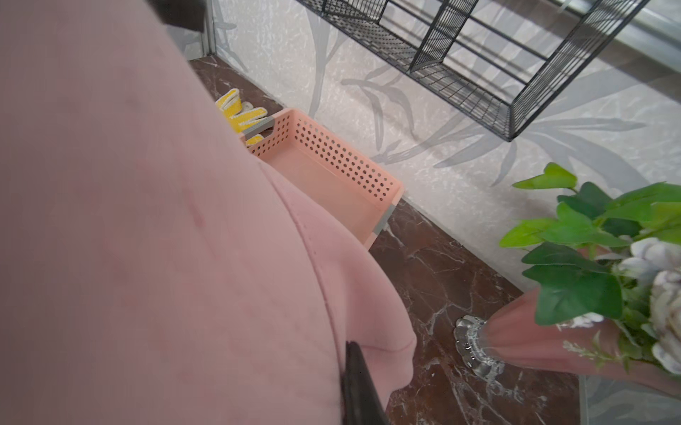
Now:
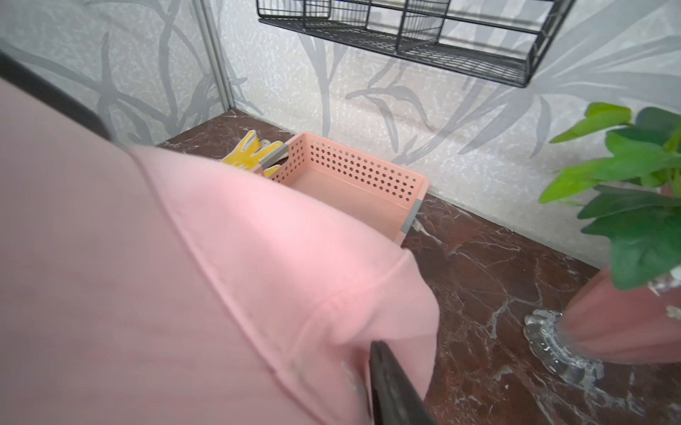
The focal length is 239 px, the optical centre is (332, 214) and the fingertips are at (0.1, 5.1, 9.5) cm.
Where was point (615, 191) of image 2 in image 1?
[551, 245]
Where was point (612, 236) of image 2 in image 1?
[542, 283]
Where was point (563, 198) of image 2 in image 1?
[516, 246]
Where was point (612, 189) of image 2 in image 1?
[550, 243]
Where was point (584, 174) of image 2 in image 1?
[535, 229]
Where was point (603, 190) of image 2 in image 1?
[544, 243]
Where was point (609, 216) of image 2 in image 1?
[543, 266]
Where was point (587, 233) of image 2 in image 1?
[525, 275]
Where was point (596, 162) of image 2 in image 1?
[545, 220]
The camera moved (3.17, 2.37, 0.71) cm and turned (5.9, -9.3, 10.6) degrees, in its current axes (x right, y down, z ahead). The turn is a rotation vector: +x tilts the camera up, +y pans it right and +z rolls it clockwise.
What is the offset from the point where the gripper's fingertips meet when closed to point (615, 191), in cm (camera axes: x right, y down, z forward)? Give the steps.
Same point in image 1: (551, 245)
Lens distortion: small, but non-square pixels can throw off triangulation
Depth ≈ 18.1 cm
Right of the camera ≈ 21.5 cm
Down from the camera ≈ -1.6 cm
From the fingertips = (right, down, depth) − fingertips = (21.5, -1.6, 18.1) − (0.1, 5.1, 9.5) = (21.4, -6.7, 8.6) cm
Between the fingers? no
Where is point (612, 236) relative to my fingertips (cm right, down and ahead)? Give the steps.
Same point in image 1: (542, 283)
Lens distortion: small, but non-square pixels can throw off triangulation
Depth ≈ 16.6 cm
Right of the camera = (x − centre x) × depth / focal length = (612 − 332) × 16.6 / 239 = 19.4 cm
Down from the camera = (y − centre y) × depth / focal length = (236 − 214) × 16.6 / 239 = 1.5 cm
From the fingertips = (right, down, depth) − fingertips = (19.4, 1.5, 16.6) − (0.1, 5.1, 9.5) = (19.3, -3.6, 7.1) cm
Between the fingers? no
